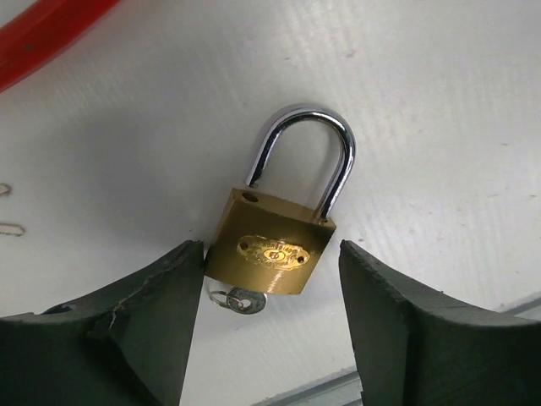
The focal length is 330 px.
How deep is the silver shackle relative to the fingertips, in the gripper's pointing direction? ~2.9 centimetres
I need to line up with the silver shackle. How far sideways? Right 1.0 centimetres
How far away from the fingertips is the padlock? ~1.5 centimetres
